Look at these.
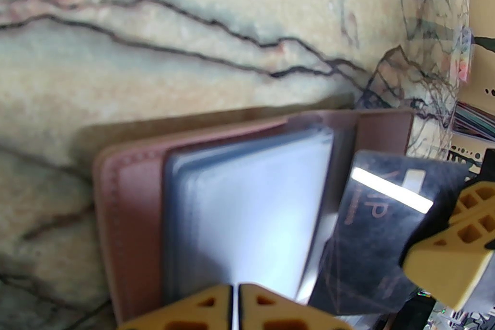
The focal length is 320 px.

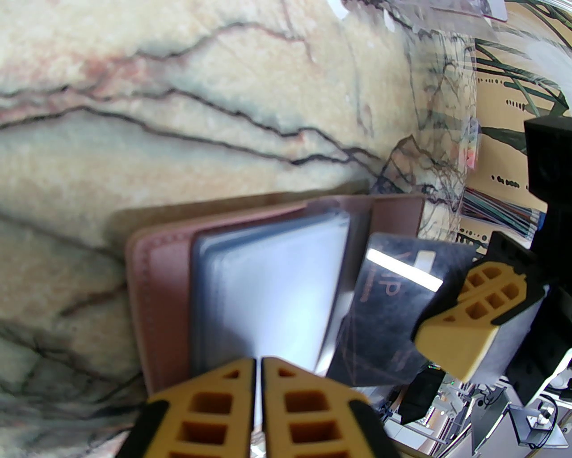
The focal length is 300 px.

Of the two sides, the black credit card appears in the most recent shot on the right.
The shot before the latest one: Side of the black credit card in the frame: right.
